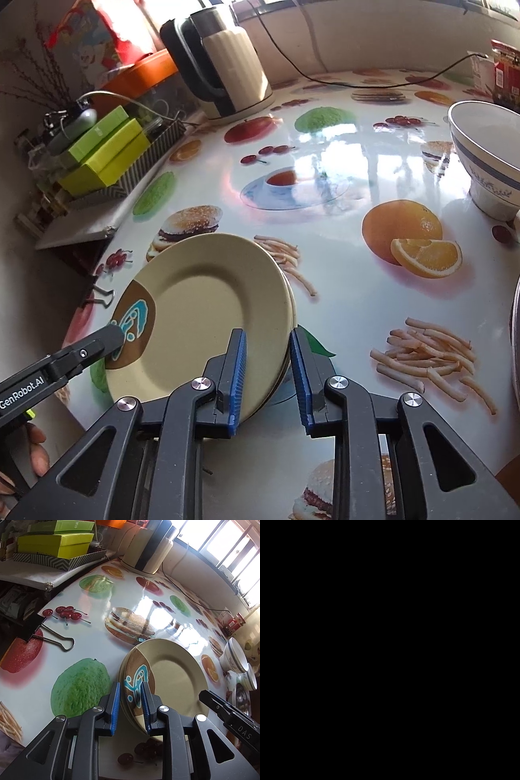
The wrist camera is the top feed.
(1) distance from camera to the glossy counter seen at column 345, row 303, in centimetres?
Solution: 14.9 centimetres
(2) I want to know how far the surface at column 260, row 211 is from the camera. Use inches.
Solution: 9.0 inches
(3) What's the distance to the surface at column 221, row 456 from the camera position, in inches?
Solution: 4.6 inches
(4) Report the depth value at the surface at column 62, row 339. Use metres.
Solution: 0.762 metres
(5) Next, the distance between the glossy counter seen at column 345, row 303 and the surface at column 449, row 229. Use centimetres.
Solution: 10.4 centimetres
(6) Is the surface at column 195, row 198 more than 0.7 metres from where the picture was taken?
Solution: No
